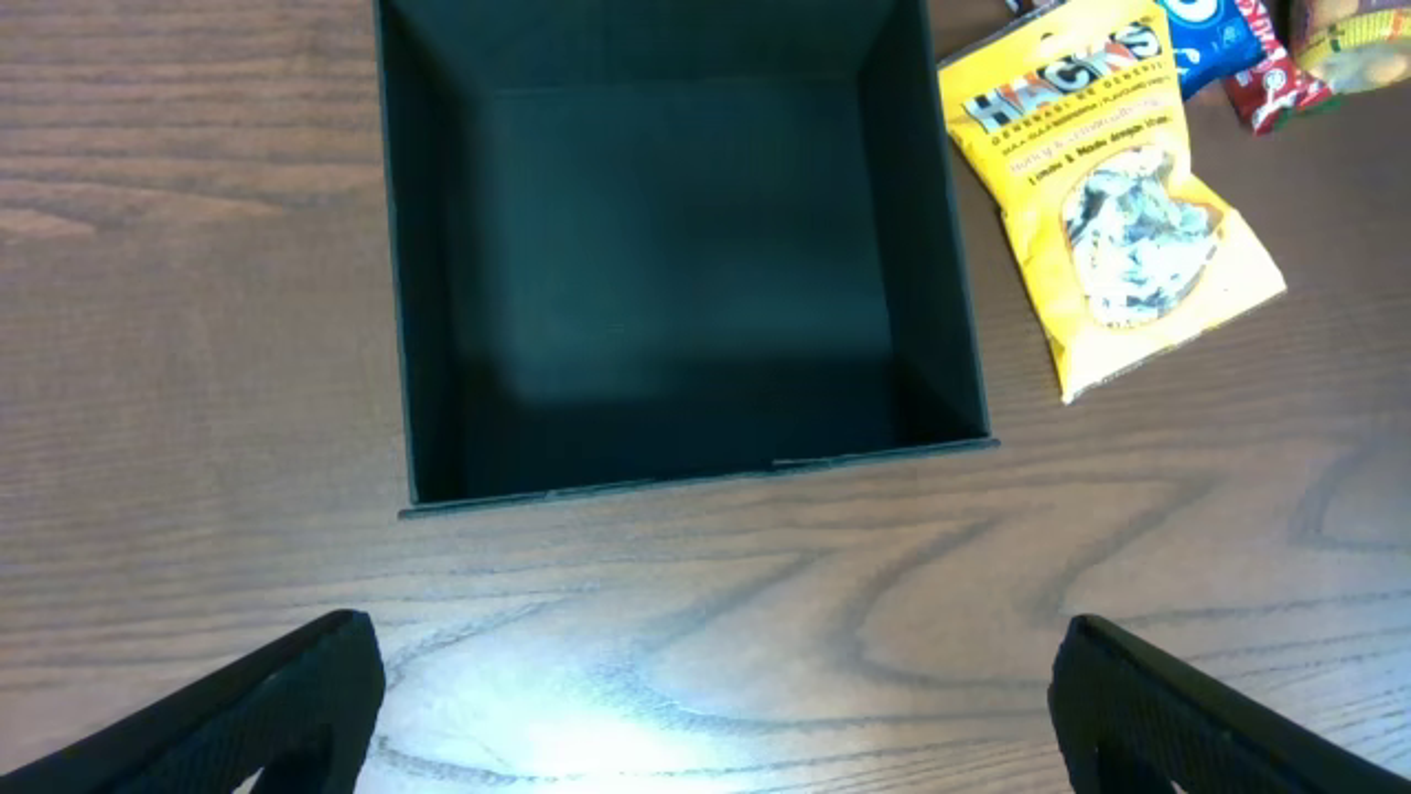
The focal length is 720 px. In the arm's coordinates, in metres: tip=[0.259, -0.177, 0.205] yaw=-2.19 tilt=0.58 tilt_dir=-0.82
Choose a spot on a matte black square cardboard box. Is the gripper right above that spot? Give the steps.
Matte black square cardboard box: at (684, 296)
Where the gripper would land: (641, 532)
Gap right in the image ≈ 0.016 m
Gap up in the image ≈ 0.103 m
Image right, in the arm's axes = (cos(yaw), sin(yaw)) = (cos(-2.19), sin(-2.19)) = (-0.580, -0.814)
Image up, in the arm's axes = (-sin(yaw), cos(yaw)) = (0.814, -0.580)
Move = gap right × image right + gap up × image up = 0.016 × (-0.580, -0.814) + 0.103 × (0.814, -0.580) = (0.075, -0.073) m
Target = tip + move = (0.259, -0.177) + (0.075, -0.073) = (0.334, -0.250) m
Distance to move = √(0.075² + (-0.073)²) = 0.105 m
Lined up (within 0.02 m)? 0.105 ≥ 0.02, so no
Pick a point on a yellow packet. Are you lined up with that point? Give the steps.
Yellow packet: at (1143, 256)
Where the gripper would land: (641, 532)
Gap right in the image ≈ 0.212 m
Gap up in the image ≈ 0.119 m
Image right, in the arm's axes = (cos(yaw), sin(yaw)) = (cos(-2.19), sin(-2.19)) = (-0.580, -0.814)
Image up, in the arm's axes = (-sin(yaw), cos(yaw)) = (0.814, -0.580)
Move = gap right × image right + gap up × image up = 0.212 × (-0.580, -0.814) + 0.119 × (0.814, -0.580) = (-0.026, -0.242) m
Target = tip + move = (0.259, -0.177) + (-0.026, -0.242) = (0.233, -0.419) m
Distance to move = √((-0.026)² + (-0.242)²) = 0.243 m
Lined up (within 0.02 m)? 0.243 ≥ 0.02, so no
